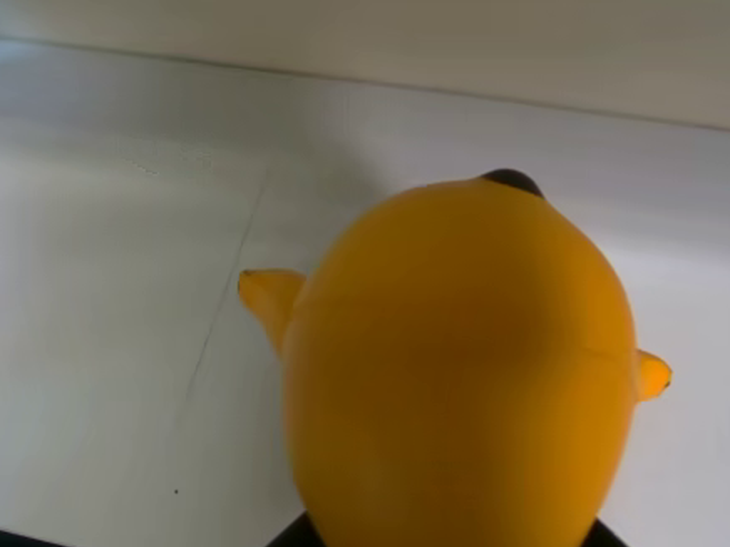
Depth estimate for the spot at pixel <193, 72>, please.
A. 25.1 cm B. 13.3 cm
A. 25.1 cm
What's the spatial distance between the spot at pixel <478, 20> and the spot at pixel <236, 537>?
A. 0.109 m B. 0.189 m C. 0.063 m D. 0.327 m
B. 0.189 m
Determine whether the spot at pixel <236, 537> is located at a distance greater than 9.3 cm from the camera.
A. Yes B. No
A. Yes
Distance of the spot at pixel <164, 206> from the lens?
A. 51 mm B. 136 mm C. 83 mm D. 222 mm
D. 222 mm
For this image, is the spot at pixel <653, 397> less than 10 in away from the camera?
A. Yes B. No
A. Yes
